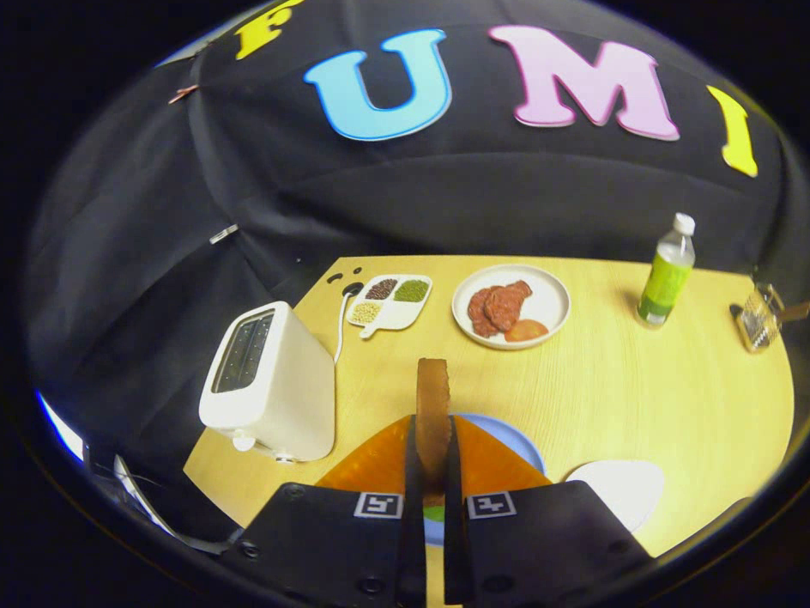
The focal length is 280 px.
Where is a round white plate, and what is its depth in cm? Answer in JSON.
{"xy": [545, 306], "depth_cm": 45.9}
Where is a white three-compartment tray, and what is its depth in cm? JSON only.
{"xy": [396, 317], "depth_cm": 50.8}
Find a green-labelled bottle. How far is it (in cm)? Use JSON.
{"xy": [674, 258], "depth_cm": 26.7}
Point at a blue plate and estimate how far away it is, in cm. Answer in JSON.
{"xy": [495, 426], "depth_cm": 30.4}
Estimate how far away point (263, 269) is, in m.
0.890
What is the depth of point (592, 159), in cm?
40.8
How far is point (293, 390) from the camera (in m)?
0.287
